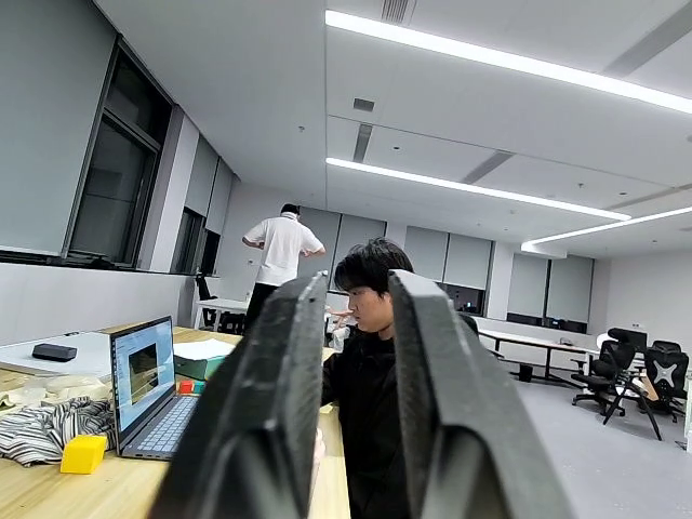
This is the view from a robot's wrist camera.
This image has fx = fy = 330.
- the point at 147,427 depth from viewpoint (cm): 74.1
- measured depth of the point at 70,489 (cm): 51.9
- the point at 314,324 range from camera (cm): 7.7
